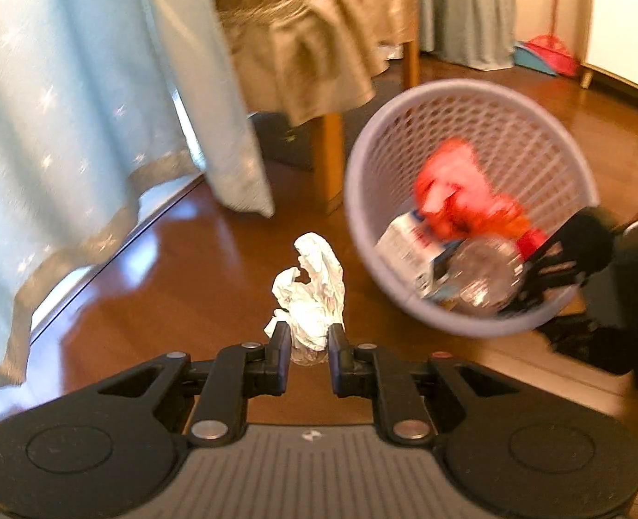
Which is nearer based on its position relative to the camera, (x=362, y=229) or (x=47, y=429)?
(x=47, y=429)

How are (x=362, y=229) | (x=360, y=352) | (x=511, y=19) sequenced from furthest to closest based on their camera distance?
(x=511, y=19) > (x=362, y=229) > (x=360, y=352)

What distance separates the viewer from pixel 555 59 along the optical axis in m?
1.087

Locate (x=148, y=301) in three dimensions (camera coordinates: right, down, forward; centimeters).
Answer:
(-26.8, 6.7, 49.1)

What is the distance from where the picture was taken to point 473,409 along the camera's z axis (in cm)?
6.4

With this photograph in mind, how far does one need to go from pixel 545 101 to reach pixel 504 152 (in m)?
0.918

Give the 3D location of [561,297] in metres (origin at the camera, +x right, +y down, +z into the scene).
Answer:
(0.196, 0.032, 0.226)

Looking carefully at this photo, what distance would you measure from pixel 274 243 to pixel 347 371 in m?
0.462

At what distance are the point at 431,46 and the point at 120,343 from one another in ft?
4.811

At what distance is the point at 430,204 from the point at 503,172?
161 mm

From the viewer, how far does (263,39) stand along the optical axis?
14.58 inches

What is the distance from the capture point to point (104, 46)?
39.5 cm

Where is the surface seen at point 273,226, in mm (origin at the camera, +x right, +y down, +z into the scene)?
(-77, -55, 577)

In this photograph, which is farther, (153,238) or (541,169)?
(153,238)

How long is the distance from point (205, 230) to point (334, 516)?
59.4 centimetres

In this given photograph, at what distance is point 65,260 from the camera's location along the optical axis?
0.469 meters

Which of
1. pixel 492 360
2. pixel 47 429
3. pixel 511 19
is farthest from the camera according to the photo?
pixel 511 19

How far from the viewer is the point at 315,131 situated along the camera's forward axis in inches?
19.04

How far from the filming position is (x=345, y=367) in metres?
0.099

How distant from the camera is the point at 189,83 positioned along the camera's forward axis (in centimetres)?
40.4

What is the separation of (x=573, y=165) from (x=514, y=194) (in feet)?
0.280

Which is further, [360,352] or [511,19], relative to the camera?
[511,19]

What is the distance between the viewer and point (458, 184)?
0.823ft
